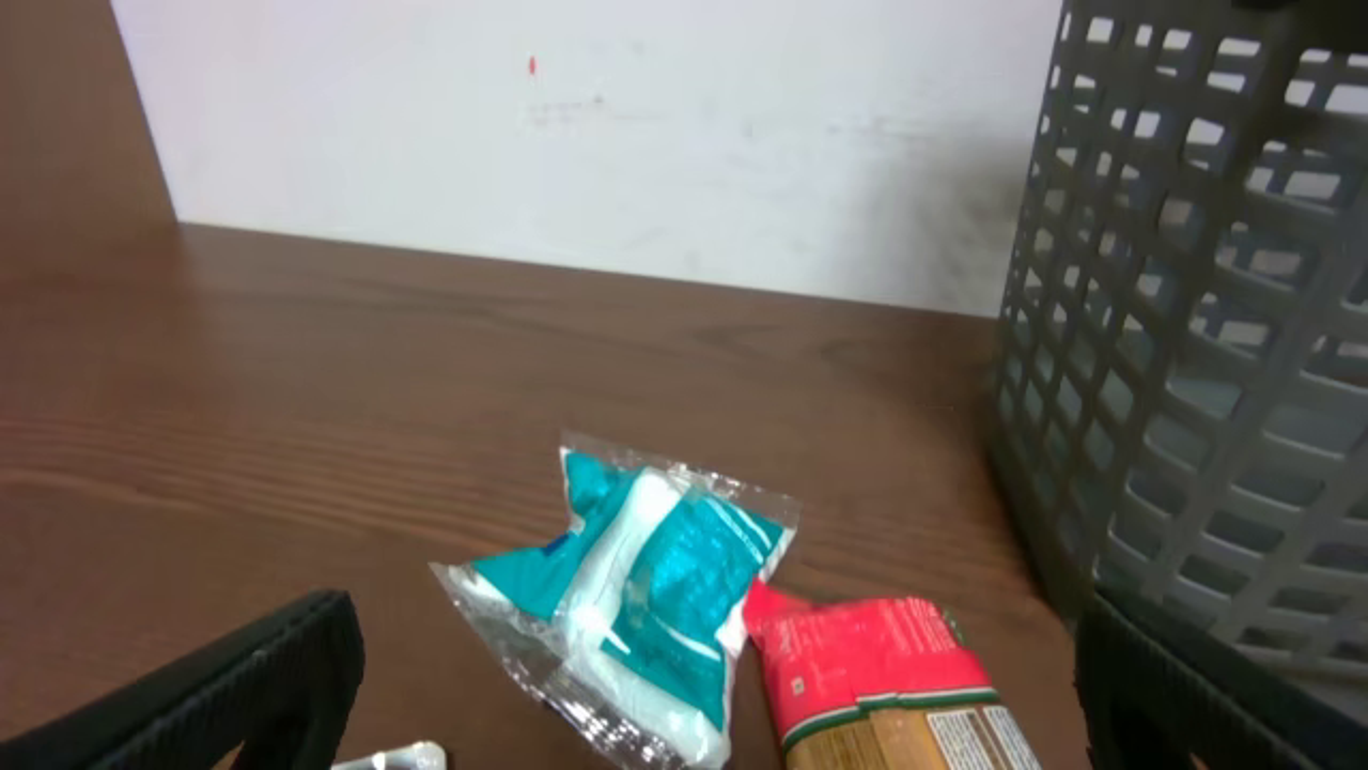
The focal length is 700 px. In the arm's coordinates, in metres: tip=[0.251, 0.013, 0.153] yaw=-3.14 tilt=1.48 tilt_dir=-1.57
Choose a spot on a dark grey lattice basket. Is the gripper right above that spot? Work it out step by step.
Dark grey lattice basket: pixel (1180, 381)
Spot straight below the gripper: below the image
Error right in the image: about 0.168 m
Error up in the image: about 0.137 m
Image right, in the arm's axes = (cos(yaw), sin(yaw)) = (cos(-3.14), sin(-3.14)) = (-1.000, -0.002)
Image up, in the arm's axes = (-sin(yaw), cos(yaw)) = (0.002, -1.000)
Move = error right * image right + error up * image up = 0.168 * (-1.000, -0.002) + 0.137 * (0.002, -1.000) = (-0.168, -0.137) m
Target = tip + move = (0.251, 0.013) + (-0.168, -0.137) = (0.083, -0.124) m
Length of the move = sqrt((-0.168)^2 + (-0.137)^2) = 0.217 m
Lined up (within 0.02 m)? 0.217 >= 0.02, so no
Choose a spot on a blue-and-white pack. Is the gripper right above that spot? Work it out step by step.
Blue-and-white pack: pixel (601, 610)
Spot straight below the gripper: below the image
Error right in the image: about -0.021 m
Error up in the image: about 0.093 m
Image right, in the arm's axes = (cos(yaw), sin(yaw)) = (cos(-3.14), sin(-3.14)) = (-1.000, -0.002)
Image up, in the arm's axes = (-sin(yaw), cos(yaw)) = (0.002, -1.000)
Move = error right * image right + error up * image up = -0.021 * (-1.000, -0.002) + 0.093 * (0.002, -1.000) = (0.021, -0.093) m
Target = tip + move = (0.251, 0.013) + (0.021, -0.093) = (0.272, -0.080) m
Length of the move = sqrt(0.021^2 + (-0.093)^2) = 0.095 m
Lined up (within 0.02 m)? 0.095 >= 0.02, so no
